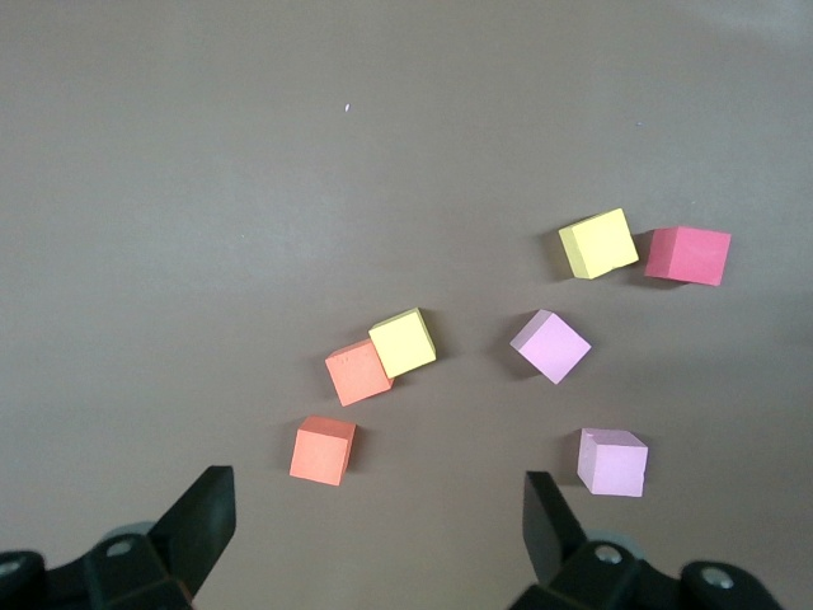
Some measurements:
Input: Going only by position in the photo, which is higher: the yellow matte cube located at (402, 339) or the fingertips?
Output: the yellow matte cube located at (402, 339)
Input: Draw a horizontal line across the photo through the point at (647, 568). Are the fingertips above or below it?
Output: above
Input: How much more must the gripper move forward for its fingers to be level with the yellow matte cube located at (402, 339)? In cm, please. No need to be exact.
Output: 40
